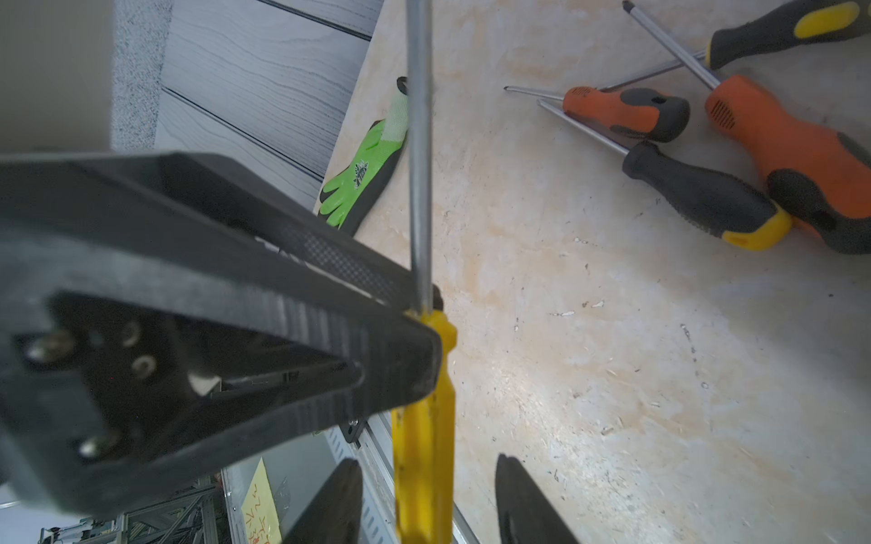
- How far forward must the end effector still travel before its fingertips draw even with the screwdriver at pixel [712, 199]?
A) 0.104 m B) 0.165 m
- A
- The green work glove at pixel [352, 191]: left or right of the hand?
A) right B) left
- B
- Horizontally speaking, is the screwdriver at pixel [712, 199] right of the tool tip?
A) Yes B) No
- A
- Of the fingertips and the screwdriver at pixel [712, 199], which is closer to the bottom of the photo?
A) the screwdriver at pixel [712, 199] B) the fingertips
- B
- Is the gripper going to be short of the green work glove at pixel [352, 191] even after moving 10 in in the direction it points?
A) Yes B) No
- A
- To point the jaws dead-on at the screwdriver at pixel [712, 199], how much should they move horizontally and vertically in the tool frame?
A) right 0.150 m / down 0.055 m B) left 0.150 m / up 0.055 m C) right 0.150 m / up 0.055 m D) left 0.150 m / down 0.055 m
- C
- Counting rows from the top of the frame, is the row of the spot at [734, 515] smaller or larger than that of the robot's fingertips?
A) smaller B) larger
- B
